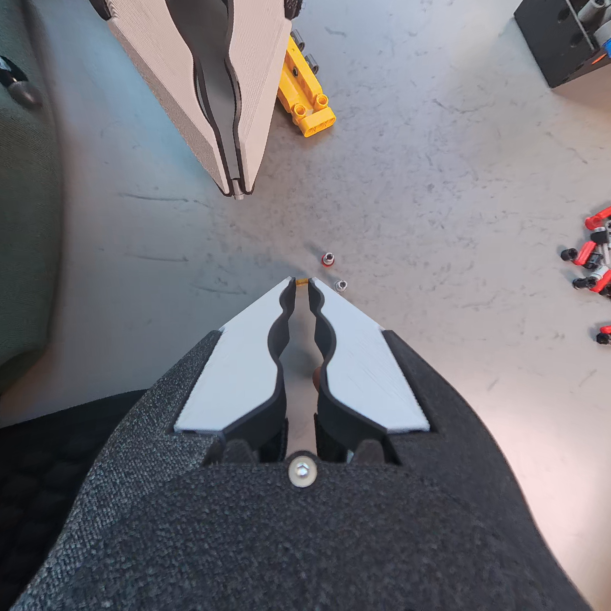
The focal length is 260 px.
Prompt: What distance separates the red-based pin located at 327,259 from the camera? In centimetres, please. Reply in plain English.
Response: Measured from the camera, the red-based pin located at 327,259 is 14.9 cm away.

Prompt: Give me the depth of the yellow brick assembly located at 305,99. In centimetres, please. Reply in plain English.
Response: The yellow brick assembly located at 305,99 lies at roughly 16.0 cm from the camera.

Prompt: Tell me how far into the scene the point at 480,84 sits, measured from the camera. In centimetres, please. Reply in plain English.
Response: The distance from the camera to the point at 480,84 is 16.6 cm.

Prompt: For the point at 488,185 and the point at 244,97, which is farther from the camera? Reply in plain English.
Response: Ranking the point at 488,185 and the point at 244,97 by depth, the farther comes out as the point at 488,185.

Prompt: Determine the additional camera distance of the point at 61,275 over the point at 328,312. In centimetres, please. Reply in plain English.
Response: The depth gap between the point at 328,312 and the farther point at 61,275 is 4.9 cm.

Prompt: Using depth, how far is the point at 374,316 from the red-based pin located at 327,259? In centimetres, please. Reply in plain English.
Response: Between the point at 374,316 and the red-based pin located at 327,259, the distance is 4.5 cm.

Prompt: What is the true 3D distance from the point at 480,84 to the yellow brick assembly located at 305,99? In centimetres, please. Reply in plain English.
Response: A straight line from the point at 480,84 to the yellow brick assembly located at 305,99 would be 11.5 cm long.

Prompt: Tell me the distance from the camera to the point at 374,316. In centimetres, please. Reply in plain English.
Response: In camera coordinates, the point at 374,316 has a depth of 15.8 cm.

